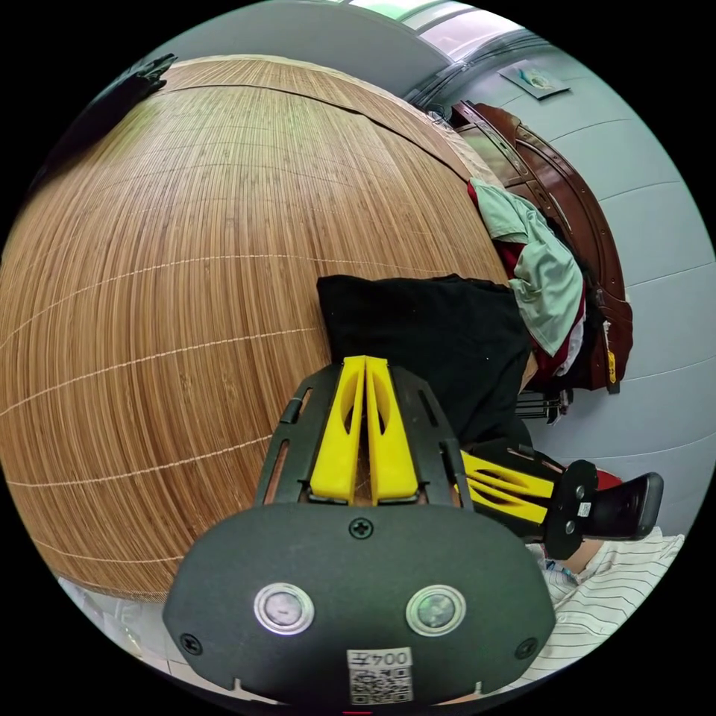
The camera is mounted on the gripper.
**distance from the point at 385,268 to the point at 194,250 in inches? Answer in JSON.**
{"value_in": 6.9}

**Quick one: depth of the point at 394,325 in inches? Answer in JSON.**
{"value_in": 7.7}

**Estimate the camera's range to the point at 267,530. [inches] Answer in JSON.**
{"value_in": 1.7}

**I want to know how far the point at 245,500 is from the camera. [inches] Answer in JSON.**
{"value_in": 4.1}

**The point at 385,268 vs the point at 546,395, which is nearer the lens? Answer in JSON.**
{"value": "point at 385,268"}

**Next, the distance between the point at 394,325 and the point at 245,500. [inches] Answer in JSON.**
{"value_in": 7.3}

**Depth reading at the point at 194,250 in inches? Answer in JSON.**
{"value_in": 4.3}

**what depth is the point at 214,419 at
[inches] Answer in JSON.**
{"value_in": 4.1}

